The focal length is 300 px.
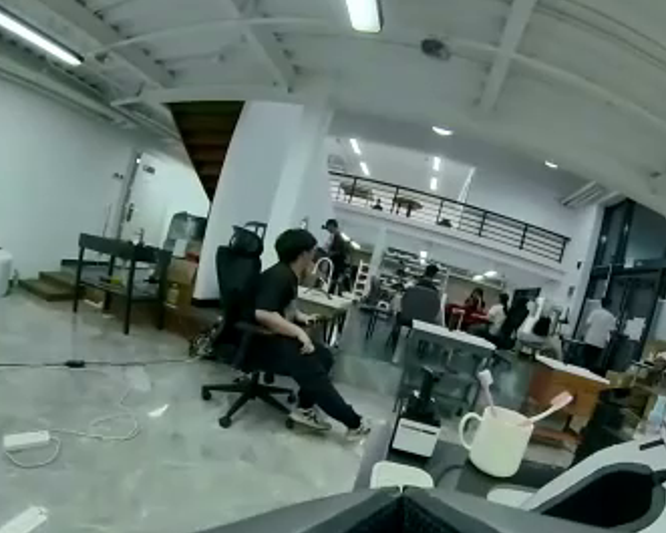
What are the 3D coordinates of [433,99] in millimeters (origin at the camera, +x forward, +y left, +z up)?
(2697, -866, 1607)

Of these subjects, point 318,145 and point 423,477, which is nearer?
point 423,477

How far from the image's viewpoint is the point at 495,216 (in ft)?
14.554

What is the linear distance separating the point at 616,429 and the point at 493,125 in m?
2.900

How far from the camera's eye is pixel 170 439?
1377 mm

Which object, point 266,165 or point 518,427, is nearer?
point 518,427

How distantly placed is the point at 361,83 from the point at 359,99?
7.39 inches

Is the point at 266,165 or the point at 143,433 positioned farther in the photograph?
the point at 266,165

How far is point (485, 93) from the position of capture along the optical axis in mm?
2178

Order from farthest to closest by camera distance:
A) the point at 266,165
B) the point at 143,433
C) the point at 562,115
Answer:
the point at 266,165 → the point at 562,115 → the point at 143,433

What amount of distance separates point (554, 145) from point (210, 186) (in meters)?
4.483

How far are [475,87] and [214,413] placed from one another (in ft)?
10.451

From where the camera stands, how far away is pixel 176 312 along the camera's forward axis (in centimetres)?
323.1

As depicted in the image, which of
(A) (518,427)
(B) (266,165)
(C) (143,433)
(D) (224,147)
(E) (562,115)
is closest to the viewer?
(A) (518,427)

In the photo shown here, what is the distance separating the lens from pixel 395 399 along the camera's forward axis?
8.388 ft

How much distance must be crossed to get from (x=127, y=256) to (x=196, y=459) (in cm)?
238.8

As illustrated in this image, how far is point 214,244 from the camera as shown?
335.8 centimetres

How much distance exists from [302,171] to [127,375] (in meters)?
2.217

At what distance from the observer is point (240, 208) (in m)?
3.481

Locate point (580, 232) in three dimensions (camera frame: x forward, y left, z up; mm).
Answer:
(3977, -3886, 755)

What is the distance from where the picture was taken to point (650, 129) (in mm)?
1668

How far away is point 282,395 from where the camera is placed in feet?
6.880

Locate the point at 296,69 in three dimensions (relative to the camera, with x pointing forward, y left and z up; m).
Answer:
(3.022, 0.421, 2.005)
